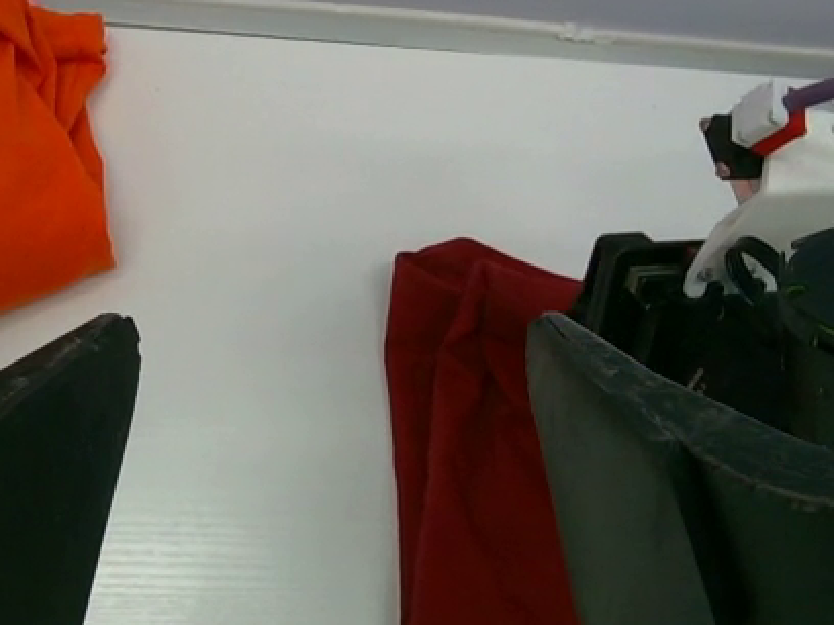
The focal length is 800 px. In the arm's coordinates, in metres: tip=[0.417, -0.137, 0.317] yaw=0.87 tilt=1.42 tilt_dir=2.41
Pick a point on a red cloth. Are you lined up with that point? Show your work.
Red cloth: at (485, 581)
Going straight down, the gripper lands at: (273, 564)
Offset right in the image ~ 0.101 m
Offset up in the image ~ -0.011 m
Image right, in the arm's axes = (cos(yaw), sin(yaw)) = (cos(0.87), sin(0.87)) = (0.645, 0.764)
Image up, in the arm's axes = (-sin(yaw), cos(yaw)) = (-0.764, 0.645)
Move = offset right * image right + offset up * image up = 0.101 * (0.645, 0.764) + (-0.011) * (-0.764, 0.645) = (0.074, 0.070) m
Goal = tip + move = (0.417, -0.137) + (0.074, 0.070) = (0.491, -0.067) m
Length of the move = sqrt(0.074**2 + 0.070**2) = 0.102 m
Lined up (within 0.02 m)? 0.102 >= 0.02, so no
